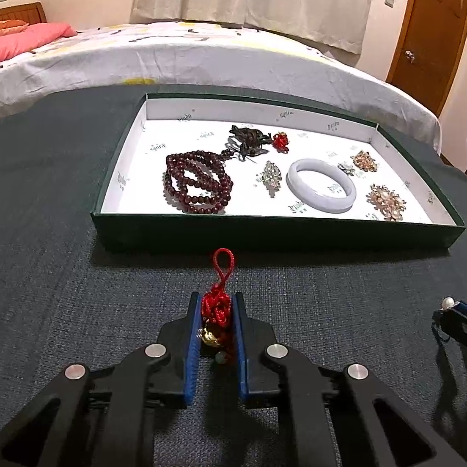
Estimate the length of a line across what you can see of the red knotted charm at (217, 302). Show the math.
Actual size ≈ 1.3 cm
Opposite edges: (201, 301), (230, 303)
Size in pixels = √((230 - 201)² + (303 - 301)²) = 29 px
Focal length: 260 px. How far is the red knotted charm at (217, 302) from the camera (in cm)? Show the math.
Depth = focal length · actual size / size in pixels = 260 · 1.3 / 29 = 11.7 cm
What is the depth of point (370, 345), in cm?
13.1
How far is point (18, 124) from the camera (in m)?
0.282
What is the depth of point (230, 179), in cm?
21.0
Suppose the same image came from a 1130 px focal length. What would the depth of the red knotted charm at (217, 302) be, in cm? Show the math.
Depth = focal length · actual size / size in pixels = 1130 · 1.3 / 29 = 50.7 cm
